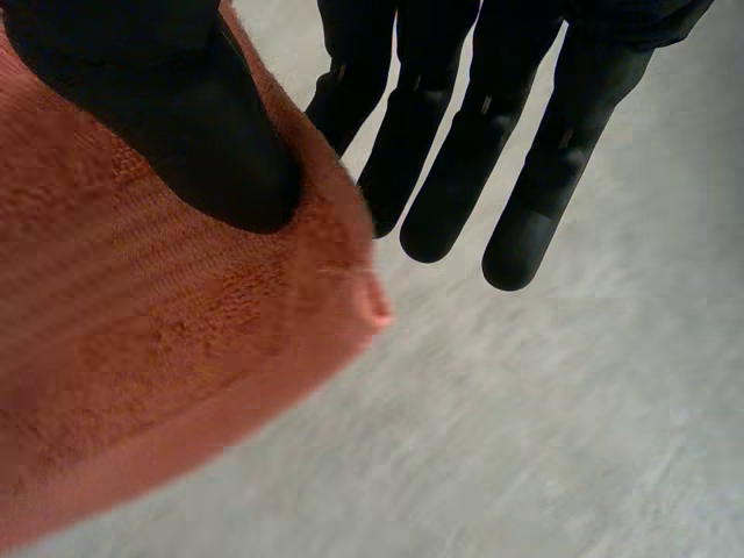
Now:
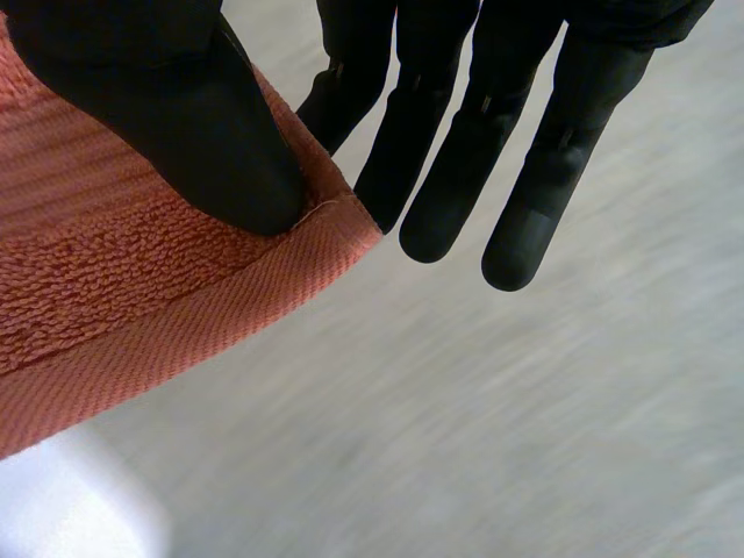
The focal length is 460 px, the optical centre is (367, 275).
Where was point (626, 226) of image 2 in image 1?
[489, 293]
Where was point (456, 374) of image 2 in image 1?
[334, 467]
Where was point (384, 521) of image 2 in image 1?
out of view
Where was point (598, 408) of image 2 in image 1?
[483, 484]
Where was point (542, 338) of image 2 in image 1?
[422, 415]
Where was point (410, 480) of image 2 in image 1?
out of view
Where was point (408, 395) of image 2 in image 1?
[281, 500]
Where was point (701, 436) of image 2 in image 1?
[578, 497]
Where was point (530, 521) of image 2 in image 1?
out of view
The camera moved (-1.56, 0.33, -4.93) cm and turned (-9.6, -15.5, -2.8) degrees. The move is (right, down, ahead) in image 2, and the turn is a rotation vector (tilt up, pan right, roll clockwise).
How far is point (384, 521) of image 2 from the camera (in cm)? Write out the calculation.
In image 1: out of view, so can't triangulate
Depth ≈ 63.9 cm
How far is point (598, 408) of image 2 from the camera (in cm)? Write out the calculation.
In image 1: (483, 484)
Lens distortion: small
Without the rotation = (483, 484) rotated by (9.6, 15.5, 2.8) degrees = (607, 422)
Parallax in y = 422 - 408 = 14 px
Pixels from centre = 422 - 275 = 147 px
Depth = (focal length * move down - pixels from centre * move ahead) / parallax = (460 * 0.33 - 147 * (-4.93)) / 14 = (151.8 - (-724.71)) / 14 = 876.51 / 14 = 62.6 cm
